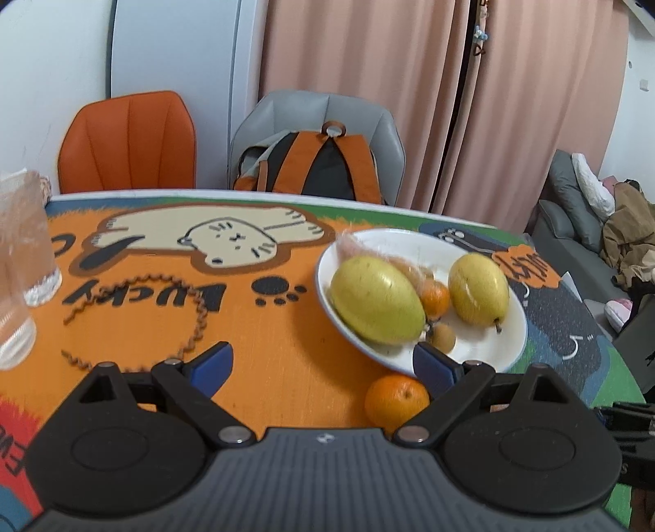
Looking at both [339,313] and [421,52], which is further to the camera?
[421,52]

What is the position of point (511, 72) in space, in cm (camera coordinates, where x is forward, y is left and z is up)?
(115.8, -103.0, 109.6)

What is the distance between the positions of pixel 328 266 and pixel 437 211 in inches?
62.16

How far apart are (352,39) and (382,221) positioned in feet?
4.01

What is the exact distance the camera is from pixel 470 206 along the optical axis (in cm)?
166.2

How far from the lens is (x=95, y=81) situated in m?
0.68

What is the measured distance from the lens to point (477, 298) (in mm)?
250

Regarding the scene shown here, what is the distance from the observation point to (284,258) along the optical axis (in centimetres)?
34.1

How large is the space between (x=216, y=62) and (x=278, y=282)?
914 millimetres

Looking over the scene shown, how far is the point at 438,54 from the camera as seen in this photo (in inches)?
44.94

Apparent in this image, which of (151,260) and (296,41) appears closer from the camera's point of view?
(151,260)

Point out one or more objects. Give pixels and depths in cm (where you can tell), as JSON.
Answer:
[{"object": "backpack", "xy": [324, 164], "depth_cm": 70.8}, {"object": "white plate", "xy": [508, 327], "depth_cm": 24.7}, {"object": "braided cord", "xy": [202, 316]}, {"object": "orange chair", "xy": [129, 143], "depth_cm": 78.6}, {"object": "sofa", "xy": [573, 213], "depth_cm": 147.0}, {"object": "cartoon cat mat", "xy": [164, 327], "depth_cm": 23.4}]

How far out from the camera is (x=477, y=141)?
1407 mm

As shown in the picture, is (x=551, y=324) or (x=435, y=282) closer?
(x=435, y=282)

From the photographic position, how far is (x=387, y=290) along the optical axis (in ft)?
0.70

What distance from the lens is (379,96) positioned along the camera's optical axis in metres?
1.30

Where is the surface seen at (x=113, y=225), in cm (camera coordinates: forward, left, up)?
(35.5, 30.0, 6.7)

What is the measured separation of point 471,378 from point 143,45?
48.04 inches
